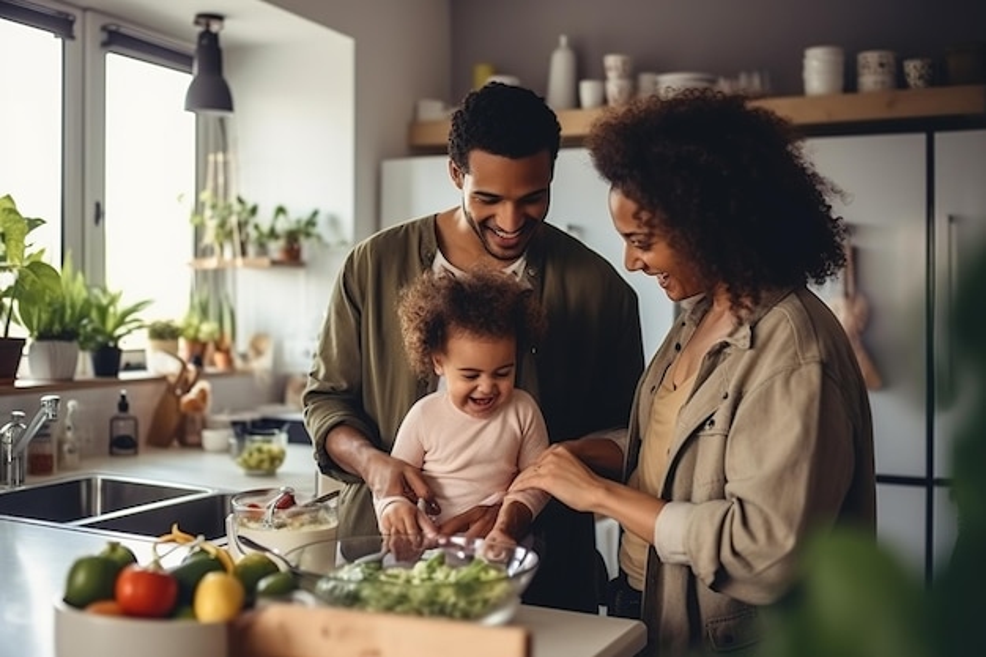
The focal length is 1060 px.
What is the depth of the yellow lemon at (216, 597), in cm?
106.5
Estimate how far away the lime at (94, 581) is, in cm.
109.9
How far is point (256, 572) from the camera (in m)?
1.19
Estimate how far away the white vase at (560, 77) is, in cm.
399.0
